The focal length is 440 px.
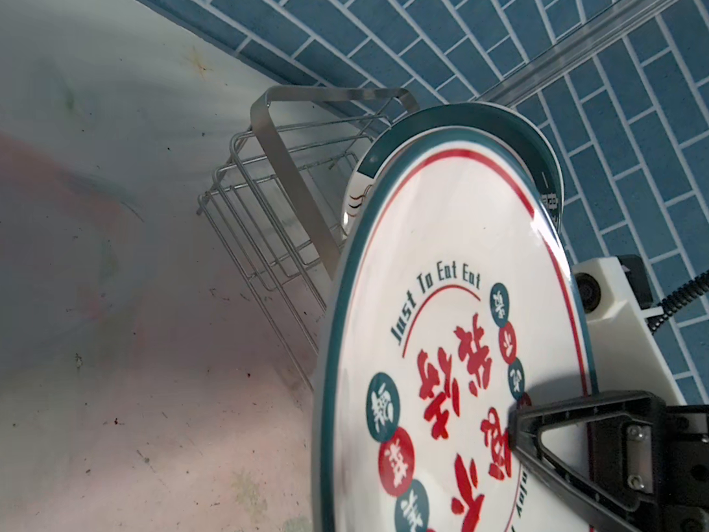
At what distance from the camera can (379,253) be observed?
124 mm

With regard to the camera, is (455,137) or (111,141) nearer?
(455,137)

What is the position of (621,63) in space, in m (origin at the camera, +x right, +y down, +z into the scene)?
(0.395, -0.275, 0.715)

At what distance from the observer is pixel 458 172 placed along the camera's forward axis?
165 millimetres

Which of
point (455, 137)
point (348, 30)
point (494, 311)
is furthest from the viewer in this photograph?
point (348, 30)

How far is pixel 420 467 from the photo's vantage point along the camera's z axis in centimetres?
13.4

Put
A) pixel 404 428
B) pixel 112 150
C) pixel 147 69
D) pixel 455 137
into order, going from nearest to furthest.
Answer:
pixel 404 428 < pixel 455 137 < pixel 112 150 < pixel 147 69

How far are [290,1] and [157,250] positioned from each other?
0.31 meters

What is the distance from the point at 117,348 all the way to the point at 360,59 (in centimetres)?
47.9

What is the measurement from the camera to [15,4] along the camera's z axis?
286mm

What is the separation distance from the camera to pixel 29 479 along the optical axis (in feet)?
0.61

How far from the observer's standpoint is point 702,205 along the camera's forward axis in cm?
65.3

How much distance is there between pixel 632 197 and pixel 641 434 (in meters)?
0.60

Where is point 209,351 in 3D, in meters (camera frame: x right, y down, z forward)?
(-0.102, 0.058, 0.295)

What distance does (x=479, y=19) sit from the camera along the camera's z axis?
614mm

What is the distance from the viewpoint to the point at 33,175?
248 mm

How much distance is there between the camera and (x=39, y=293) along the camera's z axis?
8.80 inches

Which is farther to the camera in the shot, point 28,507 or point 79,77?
point 79,77

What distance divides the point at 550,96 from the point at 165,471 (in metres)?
0.77

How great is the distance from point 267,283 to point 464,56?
1.571 feet

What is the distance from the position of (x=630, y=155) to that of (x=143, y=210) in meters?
0.70

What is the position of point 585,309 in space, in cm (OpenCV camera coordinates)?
(11.7, 2.3, 23.0)

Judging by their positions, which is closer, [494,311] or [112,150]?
[494,311]
